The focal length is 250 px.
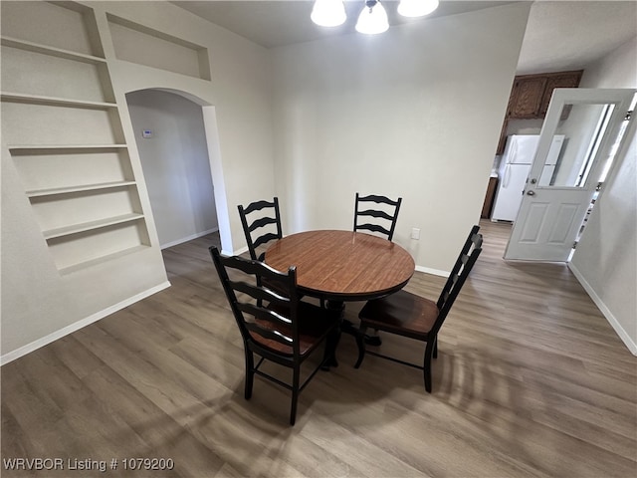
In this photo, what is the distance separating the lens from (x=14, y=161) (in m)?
1.85

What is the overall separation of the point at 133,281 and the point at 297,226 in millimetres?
2204

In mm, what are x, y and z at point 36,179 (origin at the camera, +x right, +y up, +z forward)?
(-2200, 462, 1952)

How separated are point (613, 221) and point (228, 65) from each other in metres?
4.50

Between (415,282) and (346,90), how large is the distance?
2.43 metres

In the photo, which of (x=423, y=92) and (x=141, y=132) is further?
(x=141, y=132)

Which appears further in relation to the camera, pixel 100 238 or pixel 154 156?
pixel 154 156

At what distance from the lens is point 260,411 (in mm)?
1517

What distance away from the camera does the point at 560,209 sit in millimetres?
3188

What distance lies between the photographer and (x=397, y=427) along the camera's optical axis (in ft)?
4.69

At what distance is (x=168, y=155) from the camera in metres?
3.71

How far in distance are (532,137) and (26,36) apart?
6.45 meters

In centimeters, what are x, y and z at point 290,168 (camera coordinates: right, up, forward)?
(-42, 104, 372)

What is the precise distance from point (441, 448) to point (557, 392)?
967 mm

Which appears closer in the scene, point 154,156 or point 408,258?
point 408,258

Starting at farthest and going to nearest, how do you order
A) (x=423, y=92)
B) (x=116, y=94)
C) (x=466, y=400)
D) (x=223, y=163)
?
(x=223, y=163)
(x=423, y=92)
(x=116, y=94)
(x=466, y=400)

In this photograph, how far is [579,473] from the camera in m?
1.24

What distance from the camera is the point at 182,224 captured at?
13.5ft

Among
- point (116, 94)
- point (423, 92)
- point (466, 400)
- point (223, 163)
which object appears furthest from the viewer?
point (223, 163)

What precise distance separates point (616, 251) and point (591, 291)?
1.65ft

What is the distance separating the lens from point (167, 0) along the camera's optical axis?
7.36 ft

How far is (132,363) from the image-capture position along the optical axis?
183 cm

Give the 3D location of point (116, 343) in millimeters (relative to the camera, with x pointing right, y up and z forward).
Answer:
(-1622, -837, 2016)
